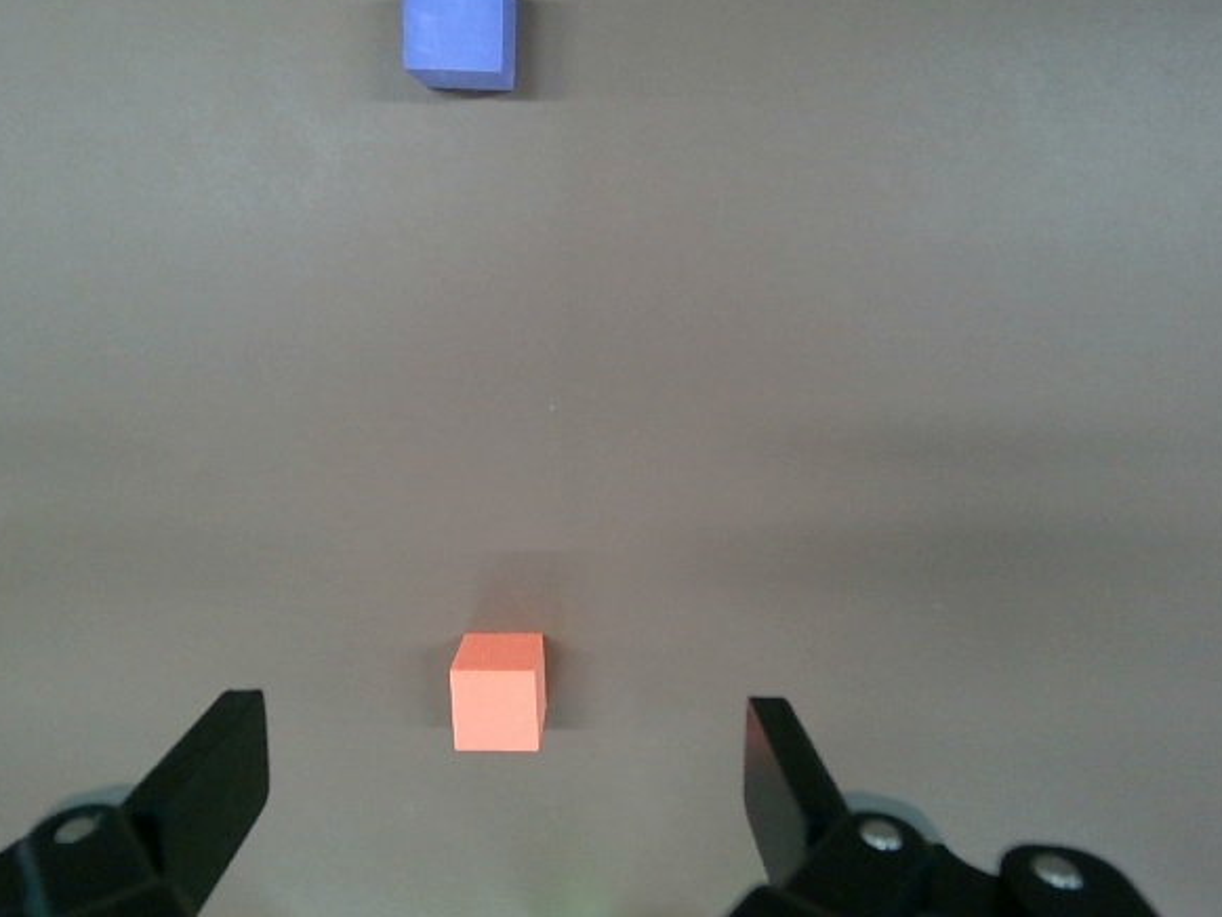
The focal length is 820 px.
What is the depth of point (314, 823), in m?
0.666
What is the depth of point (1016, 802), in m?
0.630
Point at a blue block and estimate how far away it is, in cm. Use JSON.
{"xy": [457, 3], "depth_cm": 47.6}
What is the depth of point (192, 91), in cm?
55.3
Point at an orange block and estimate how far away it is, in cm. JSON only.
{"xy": [499, 686], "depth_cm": 56.9}
